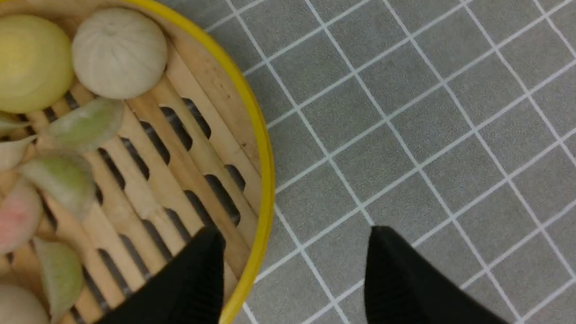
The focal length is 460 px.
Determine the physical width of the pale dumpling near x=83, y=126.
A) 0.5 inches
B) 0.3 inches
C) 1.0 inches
C)
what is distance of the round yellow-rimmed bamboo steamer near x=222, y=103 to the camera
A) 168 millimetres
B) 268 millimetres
B)
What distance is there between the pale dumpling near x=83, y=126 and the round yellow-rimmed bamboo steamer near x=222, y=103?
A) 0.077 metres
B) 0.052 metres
A)
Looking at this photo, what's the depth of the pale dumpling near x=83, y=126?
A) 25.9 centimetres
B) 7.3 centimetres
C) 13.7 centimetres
A)
